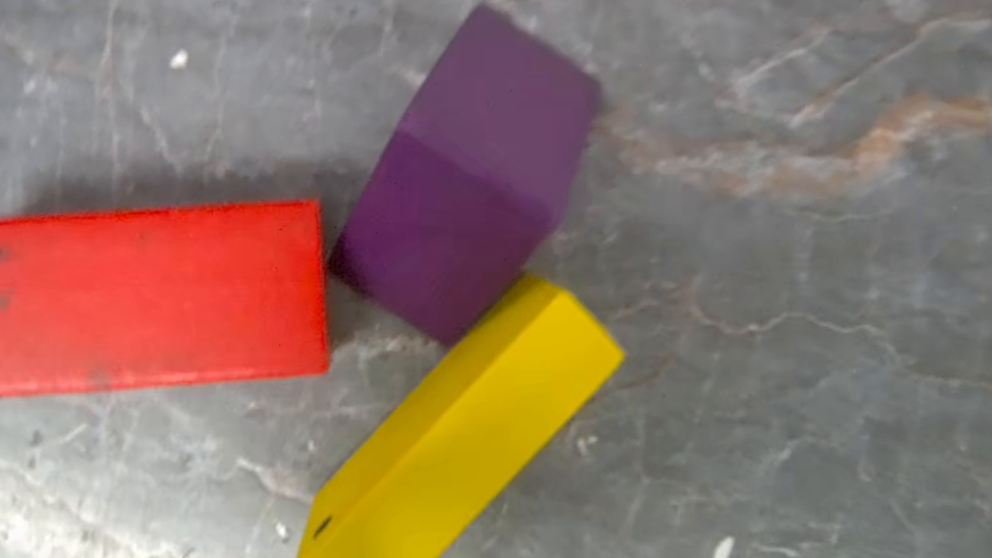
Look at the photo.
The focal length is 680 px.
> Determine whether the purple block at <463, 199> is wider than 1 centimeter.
yep
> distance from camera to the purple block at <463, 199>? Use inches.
4.4 inches
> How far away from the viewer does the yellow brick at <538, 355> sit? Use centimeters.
10.9 centimeters
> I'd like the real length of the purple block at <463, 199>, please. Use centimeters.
5.6 centimeters
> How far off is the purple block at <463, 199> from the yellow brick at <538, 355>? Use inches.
1.0 inches
